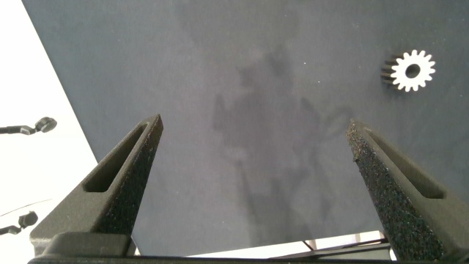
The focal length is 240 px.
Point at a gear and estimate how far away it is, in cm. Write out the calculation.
Pixel: (406, 72)
Opposite edges: (403, 54), (415, 90)
Apparent span = sqrt((415 - 403)^2 + (90 - 54)^2) = 38 px
Actual span ≈ 4.2 cm
Depth = focal length * actual span / apparent span = 240 * 4.2 / 38 = 26.5 cm
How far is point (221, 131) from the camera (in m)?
0.324
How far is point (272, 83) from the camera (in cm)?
29.8
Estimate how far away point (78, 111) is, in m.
0.340
